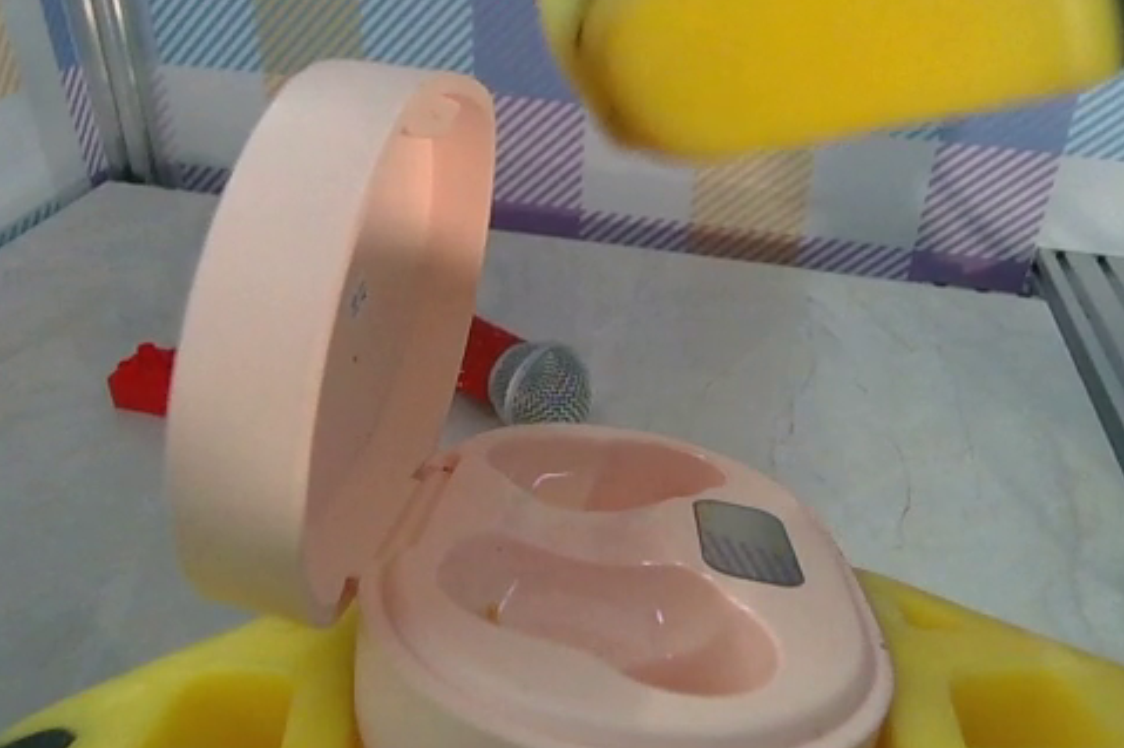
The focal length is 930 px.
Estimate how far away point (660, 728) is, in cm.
5.1
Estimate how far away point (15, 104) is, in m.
0.659
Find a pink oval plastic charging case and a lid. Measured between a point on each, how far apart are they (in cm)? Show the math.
Pink oval plastic charging case: at (655, 603), depth ≈ 6.8 cm
Lid: at (268, 416), depth ≈ 5.1 cm
Gap in the image plane ≈ 2.8 cm
Depth gap = 6.8 − 5.1 = 1.7 cm
Distance = √(gap in the image plane² + depth gap²) = √(2.8² + 1.7²) = 3.3 cm
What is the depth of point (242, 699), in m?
0.066
